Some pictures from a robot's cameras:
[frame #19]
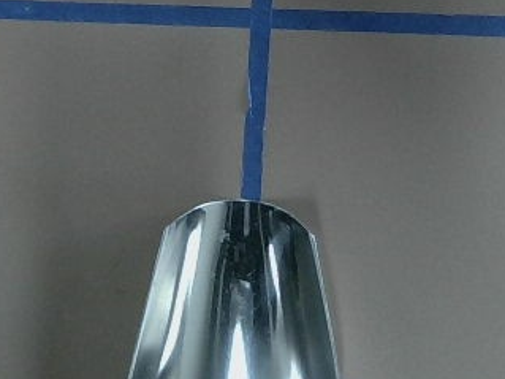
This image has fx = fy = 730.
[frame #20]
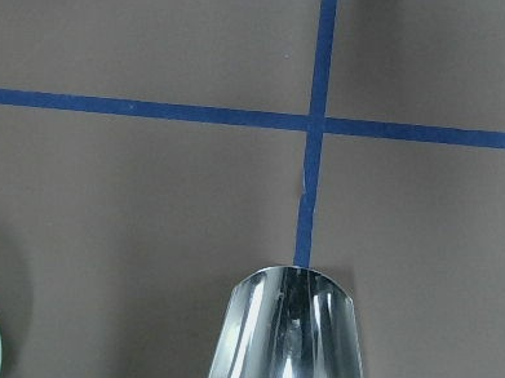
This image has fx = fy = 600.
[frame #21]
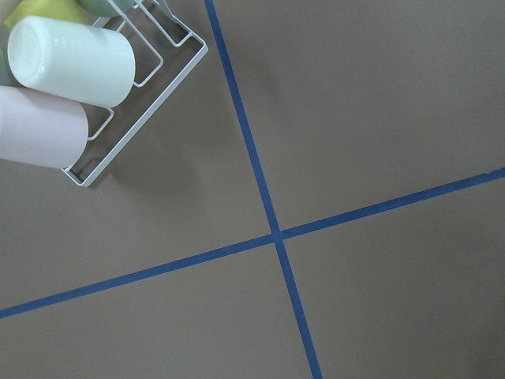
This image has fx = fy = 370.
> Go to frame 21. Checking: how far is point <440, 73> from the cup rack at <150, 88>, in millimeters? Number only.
334
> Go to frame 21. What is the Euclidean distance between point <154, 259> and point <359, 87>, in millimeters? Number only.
307
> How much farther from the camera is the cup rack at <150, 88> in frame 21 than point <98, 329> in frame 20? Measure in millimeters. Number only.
59
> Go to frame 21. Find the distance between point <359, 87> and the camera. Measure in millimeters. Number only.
416
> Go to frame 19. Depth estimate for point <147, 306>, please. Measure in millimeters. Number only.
350
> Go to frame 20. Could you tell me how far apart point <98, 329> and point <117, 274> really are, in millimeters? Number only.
37
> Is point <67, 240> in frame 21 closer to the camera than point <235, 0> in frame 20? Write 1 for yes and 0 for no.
0
